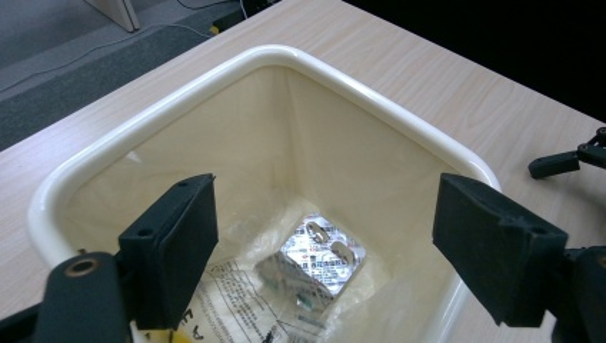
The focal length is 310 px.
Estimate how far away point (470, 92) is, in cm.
40.4
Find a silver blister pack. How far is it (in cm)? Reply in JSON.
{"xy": [308, 270], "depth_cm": 24.6}
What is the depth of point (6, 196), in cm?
28.1
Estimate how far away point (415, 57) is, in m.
0.435
